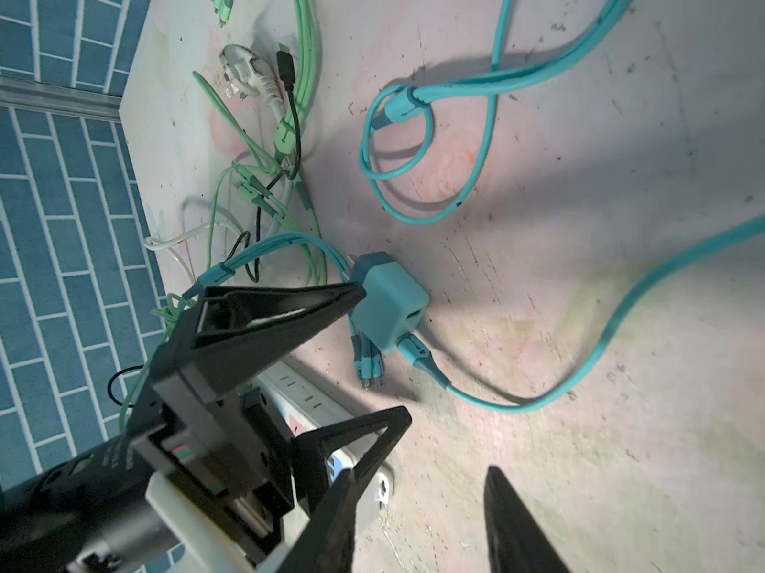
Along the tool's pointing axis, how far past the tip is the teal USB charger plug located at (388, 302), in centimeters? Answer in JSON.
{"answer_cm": 10.0}

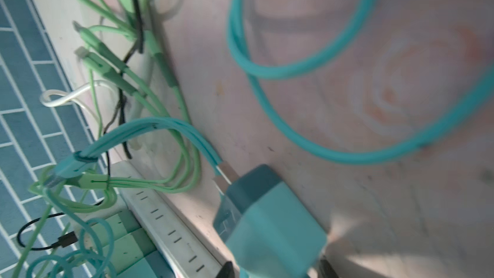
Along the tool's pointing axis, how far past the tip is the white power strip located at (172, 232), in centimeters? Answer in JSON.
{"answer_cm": 9.5}

